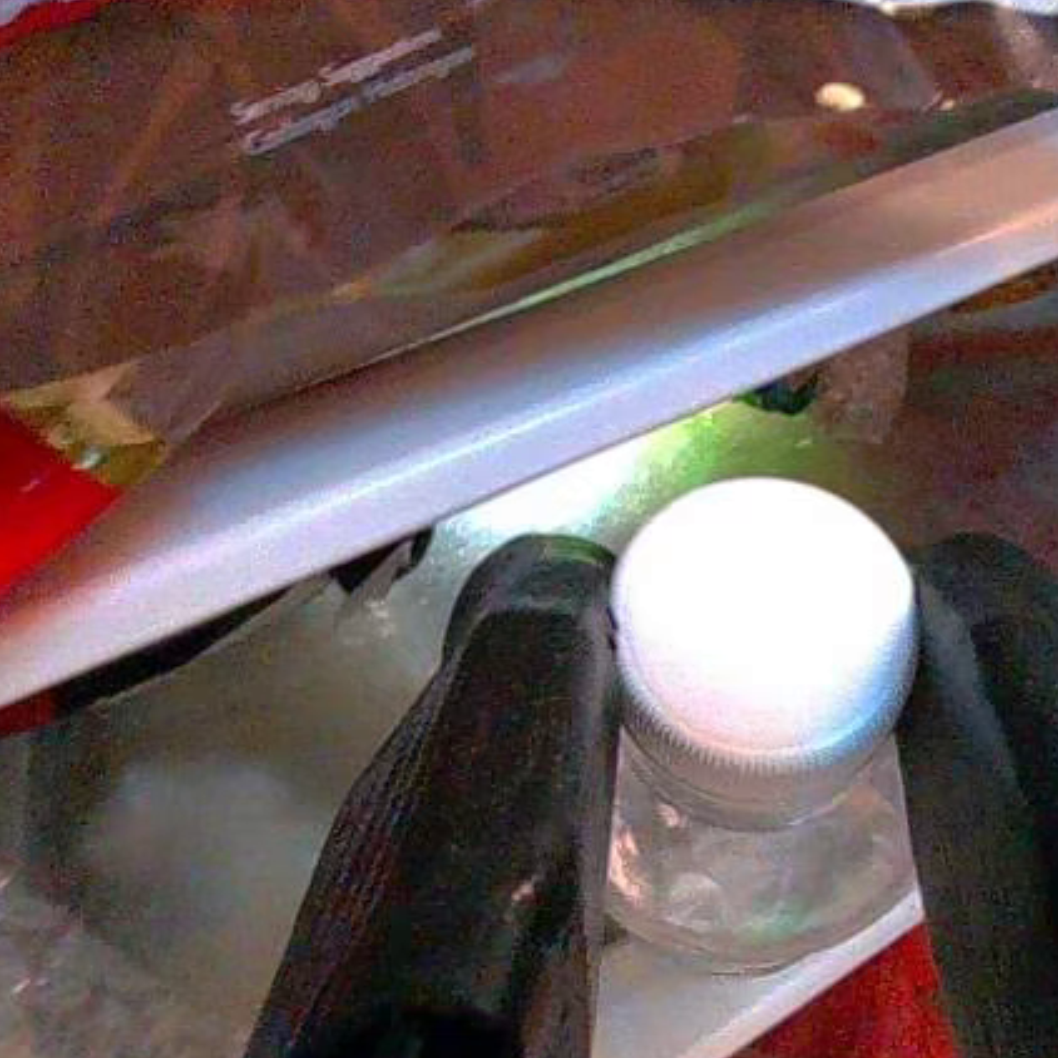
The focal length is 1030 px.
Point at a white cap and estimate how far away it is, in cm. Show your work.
Position in the image: (763, 610)
Edges: (748, 478), (790, 819)
Apparent span = √((790 − 748)² + (819 − 478)²) = 344 px
Real span ≈ 3.1 cm
Depth = focal length × real span ÷ apparent span = 1030 × 3.1 ÷ 344 = 9.3 cm
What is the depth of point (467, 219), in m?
0.096
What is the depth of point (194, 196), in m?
0.091
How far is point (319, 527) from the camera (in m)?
0.111
